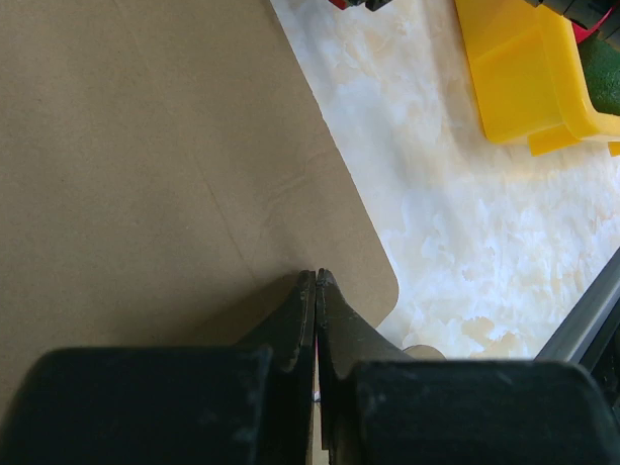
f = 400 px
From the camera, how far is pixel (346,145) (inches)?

I'd estimate 7.2in.

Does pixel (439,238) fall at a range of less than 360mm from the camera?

yes

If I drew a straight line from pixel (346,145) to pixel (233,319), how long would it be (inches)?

3.7in or so.

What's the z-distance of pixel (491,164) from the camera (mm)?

I'd estimate 250mm.

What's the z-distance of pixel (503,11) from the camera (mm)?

Somewhere near 224mm.

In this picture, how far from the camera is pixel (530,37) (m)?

Close to 0.212m.

